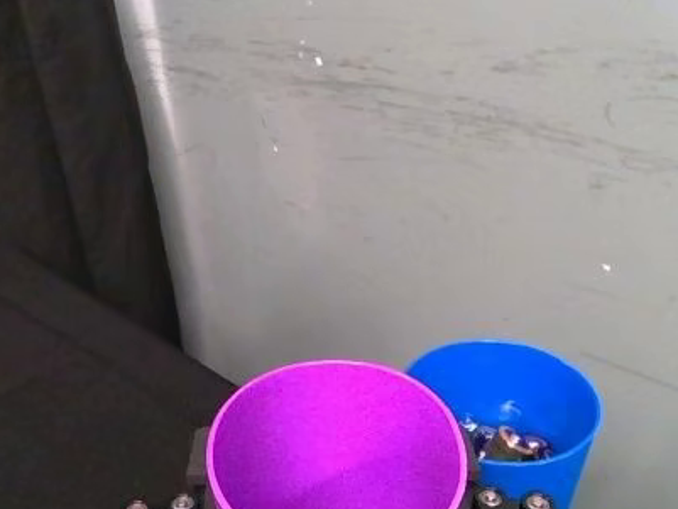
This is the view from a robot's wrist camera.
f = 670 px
Find the distance between pixel (271, 166) and the camera. Round it. Tell me briefly. Estimated at 82 centimeters.
What's the 3D distance pixel (212, 355) to pixel (163, 454)? Round it. Tell me briefly. The distance is about 69 centimeters.
how far is pixel (415, 491) from pixel (271, 166) in real life
Round it. Tell me briefly. Around 68 centimeters.
From this vantage point, how far off is pixel (382, 90)? Round it. Tell me briefly. 65 centimeters, roughly.
closer one? pixel (415, 491) / pixel (163, 454)
Tell me briefly. It looks like pixel (415, 491) is nearer.
Is it the case that pixel (134, 491) is closer to the camera than pixel (333, 508)? True or false? false
Give me the depth of pixel (212, 355). Round it. Tell me briefly. I'd estimate 113 centimeters.
